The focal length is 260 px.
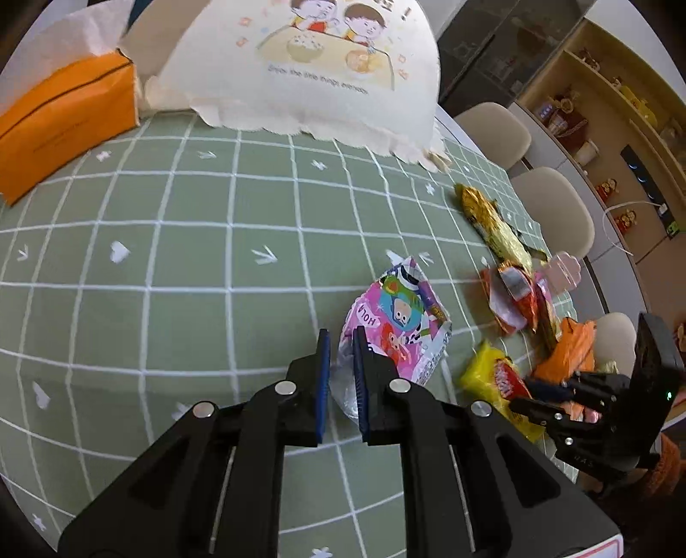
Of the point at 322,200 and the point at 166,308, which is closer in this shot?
the point at 166,308

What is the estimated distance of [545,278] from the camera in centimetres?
28.2

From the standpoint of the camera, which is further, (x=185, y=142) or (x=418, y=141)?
(x=418, y=141)

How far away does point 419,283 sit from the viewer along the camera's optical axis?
17.7 cm

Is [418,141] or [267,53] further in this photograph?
[418,141]

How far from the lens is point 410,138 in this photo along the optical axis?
306mm

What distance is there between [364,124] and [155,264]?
260 mm

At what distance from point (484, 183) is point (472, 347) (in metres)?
0.331

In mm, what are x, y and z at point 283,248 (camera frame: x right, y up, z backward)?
(-37, 16, -170)

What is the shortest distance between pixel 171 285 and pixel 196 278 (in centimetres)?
1.6

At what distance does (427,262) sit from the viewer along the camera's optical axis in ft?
0.729

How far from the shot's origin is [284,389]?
74mm

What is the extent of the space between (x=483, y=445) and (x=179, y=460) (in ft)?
0.258

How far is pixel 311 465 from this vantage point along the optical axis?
4.41 inches

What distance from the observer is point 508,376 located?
173 millimetres

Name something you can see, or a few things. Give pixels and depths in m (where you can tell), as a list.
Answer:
- yellow packet [500, 387]: 0.169 m
- pink cartoon snack wrapper [395, 319]: 0.151 m
- orange tissue box [64, 120]
- green checked tablecloth [172, 239]: 0.140 m
- cream food cover [308, 73]: 0.216 m

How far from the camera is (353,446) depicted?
0.413ft

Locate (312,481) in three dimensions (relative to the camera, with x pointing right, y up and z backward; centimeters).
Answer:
(-1.5, -11.1, -10.7)
